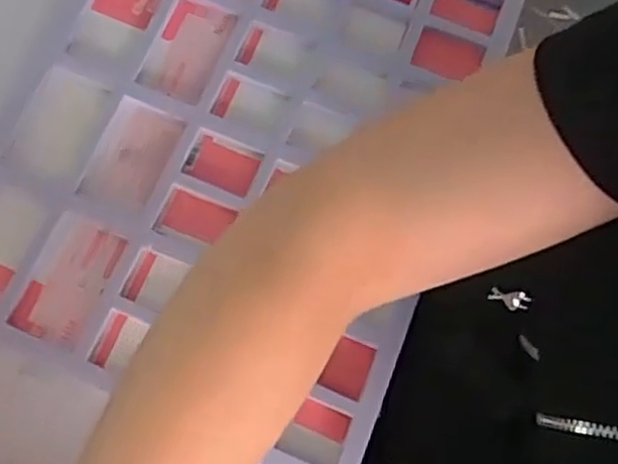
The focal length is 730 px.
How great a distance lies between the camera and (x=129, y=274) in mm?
532

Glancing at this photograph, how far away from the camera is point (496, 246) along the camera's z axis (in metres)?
0.278

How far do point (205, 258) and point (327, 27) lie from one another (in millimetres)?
355

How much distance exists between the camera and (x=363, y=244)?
0.908 ft

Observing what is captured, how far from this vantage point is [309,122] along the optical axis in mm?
573

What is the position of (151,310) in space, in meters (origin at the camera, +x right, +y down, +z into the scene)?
(-0.114, 0.055, 0.525)

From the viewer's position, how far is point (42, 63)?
558 mm

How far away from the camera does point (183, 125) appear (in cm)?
56.6

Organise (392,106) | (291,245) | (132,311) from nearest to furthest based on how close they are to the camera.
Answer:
(291,245)
(132,311)
(392,106)

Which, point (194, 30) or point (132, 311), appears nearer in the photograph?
point (132, 311)

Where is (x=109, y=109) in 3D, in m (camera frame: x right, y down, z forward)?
(-0.158, -0.097, 0.561)

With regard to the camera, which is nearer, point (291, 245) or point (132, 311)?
point (291, 245)

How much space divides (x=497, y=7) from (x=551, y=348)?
32.9cm

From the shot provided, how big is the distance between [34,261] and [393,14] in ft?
1.144

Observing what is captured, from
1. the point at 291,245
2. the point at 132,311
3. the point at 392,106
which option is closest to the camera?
the point at 291,245

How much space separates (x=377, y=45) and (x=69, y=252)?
29.6cm

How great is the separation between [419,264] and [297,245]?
4.7cm

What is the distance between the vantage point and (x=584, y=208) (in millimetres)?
260

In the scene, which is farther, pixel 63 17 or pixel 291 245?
pixel 63 17

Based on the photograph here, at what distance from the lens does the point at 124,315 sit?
1.709 feet

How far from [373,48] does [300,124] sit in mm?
92

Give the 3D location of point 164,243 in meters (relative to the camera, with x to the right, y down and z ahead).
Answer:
(-0.109, 0.008, 0.541)

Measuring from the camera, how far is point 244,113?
570mm
